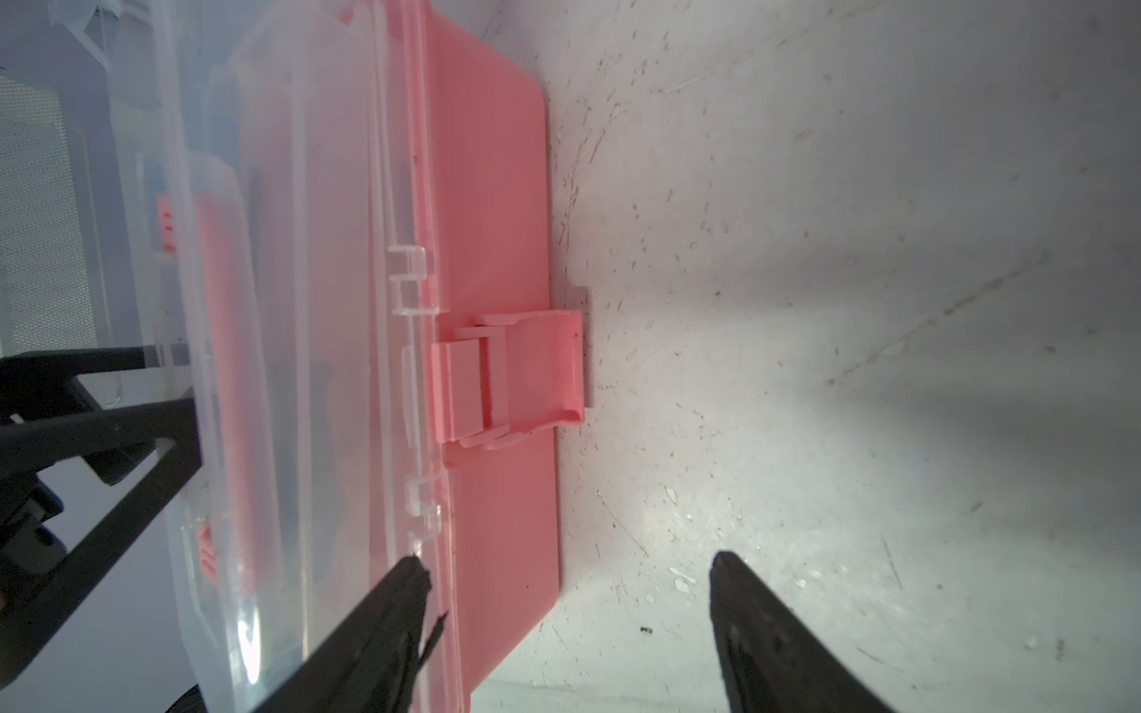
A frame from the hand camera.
Query: Width across the pink plastic latch at pixel (508, 367), please. Reply in plain English.
Result: My estimate is 4.8 centimetres.
Query: how far away is the pink plastic latch at pixel (508, 367) from the camera in this shot
Reply in plain English.
Result: I'd estimate 15.8 centimetres.
